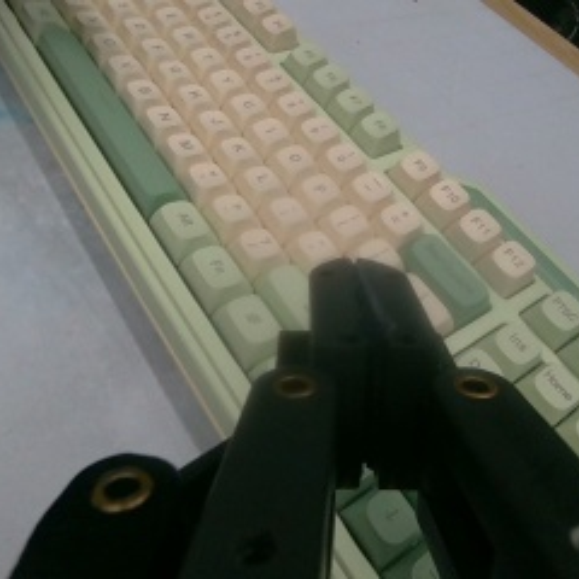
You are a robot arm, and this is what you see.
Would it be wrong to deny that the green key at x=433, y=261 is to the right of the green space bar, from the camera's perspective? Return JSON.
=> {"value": "yes"}
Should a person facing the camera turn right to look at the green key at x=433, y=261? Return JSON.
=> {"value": "no"}
